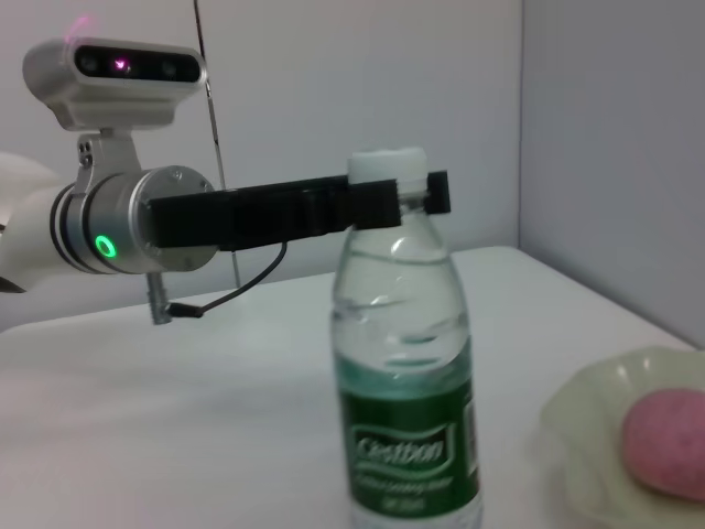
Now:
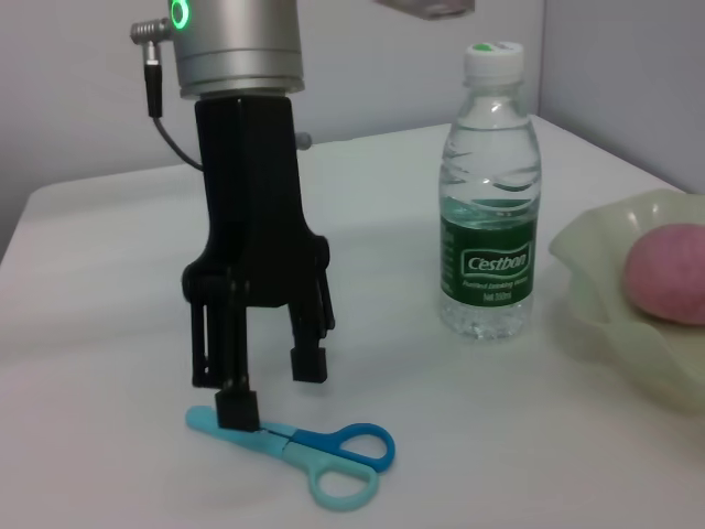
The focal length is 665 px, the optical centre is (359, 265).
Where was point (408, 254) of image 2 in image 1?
hidden
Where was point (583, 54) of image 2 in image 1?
[560, 193]
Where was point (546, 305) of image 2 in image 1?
[541, 474]
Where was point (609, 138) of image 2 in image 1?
[592, 276]
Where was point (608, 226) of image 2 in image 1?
[601, 386]
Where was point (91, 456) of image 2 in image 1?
out of view
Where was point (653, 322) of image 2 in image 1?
[657, 497]
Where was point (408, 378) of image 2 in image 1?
out of view
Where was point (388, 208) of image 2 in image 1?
hidden
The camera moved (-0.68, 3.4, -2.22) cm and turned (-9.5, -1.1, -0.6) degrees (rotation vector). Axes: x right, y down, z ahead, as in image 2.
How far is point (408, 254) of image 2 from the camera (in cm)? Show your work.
Same point in image 1: hidden, so can't triangulate
Depth ≈ 54.0 cm
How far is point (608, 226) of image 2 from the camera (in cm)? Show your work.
Same point in image 1: (601, 386)
Lens distortion: small
Corrected for the turn = (601, 386) rotated by (9.5, 1.1, 0.6) degrees = (611, 277)
Parallax in y = 277 - 226 = 51 px
Pixels from centre = 277 - 265 = 12 px
Depth = (focal length * move down - pixels from centre * move ahead) / parallax = (665 * 3.4 - 12 * (-2.22)) / 51 = (2261 - (-26.64)) / 51 = 2287.64 / 51 = 44.9 cm
